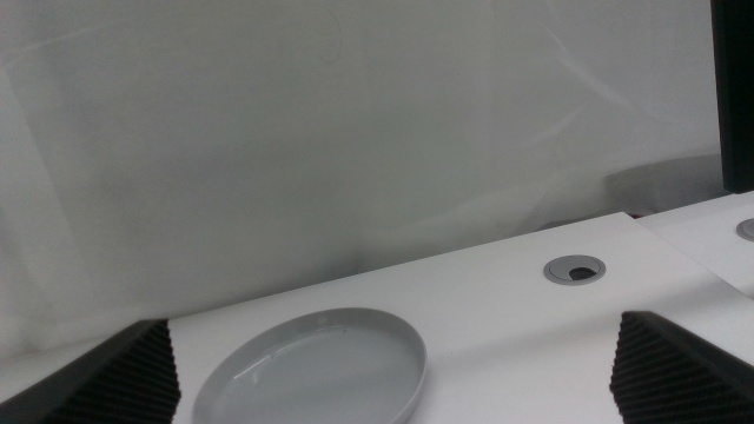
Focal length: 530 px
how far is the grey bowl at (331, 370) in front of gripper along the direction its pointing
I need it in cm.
27.7
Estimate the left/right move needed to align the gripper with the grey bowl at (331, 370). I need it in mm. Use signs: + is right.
-46
